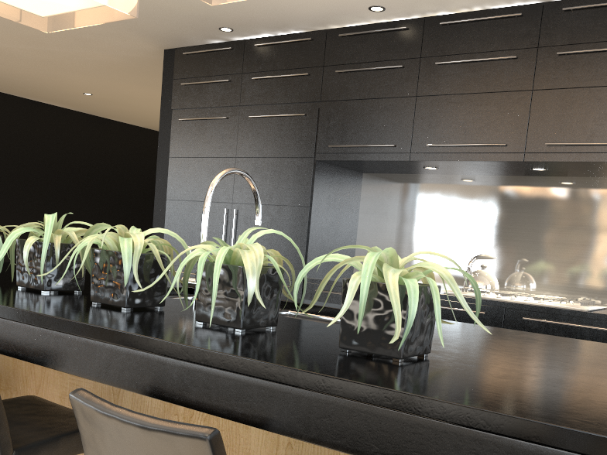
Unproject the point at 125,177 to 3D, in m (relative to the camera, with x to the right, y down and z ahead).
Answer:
(-2.57, -0.71, 9.93)

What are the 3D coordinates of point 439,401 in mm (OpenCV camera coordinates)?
(200, 255, 985)

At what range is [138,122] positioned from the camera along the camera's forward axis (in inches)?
386

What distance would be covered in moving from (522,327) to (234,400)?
313 cm

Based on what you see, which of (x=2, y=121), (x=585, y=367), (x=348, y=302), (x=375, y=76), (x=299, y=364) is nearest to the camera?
(x=299, y=364)

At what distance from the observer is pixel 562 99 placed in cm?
398

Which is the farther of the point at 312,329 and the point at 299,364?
the point at 312,329

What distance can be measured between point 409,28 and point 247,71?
1302 millimetres

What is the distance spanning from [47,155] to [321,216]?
522 centimetres

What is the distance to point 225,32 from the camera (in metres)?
5.17

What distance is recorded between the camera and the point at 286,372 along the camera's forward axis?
1138mm

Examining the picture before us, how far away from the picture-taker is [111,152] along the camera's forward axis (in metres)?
9.70

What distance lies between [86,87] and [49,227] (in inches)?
241

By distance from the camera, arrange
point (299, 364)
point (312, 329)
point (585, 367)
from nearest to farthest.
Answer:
point (299, 364) < point (585, 367) < point (312, 329)

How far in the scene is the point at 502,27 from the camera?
4.21m

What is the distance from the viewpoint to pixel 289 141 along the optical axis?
4.99 meters

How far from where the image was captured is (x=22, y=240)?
2008mm

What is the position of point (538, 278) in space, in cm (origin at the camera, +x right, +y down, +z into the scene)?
(157, 35, 463)

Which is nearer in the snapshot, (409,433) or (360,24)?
(409,433)

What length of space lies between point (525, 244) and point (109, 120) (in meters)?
6.69

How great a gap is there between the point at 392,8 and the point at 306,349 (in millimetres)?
3482

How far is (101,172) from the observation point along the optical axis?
9.58 m

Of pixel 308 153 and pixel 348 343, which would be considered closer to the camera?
pixel 348 343
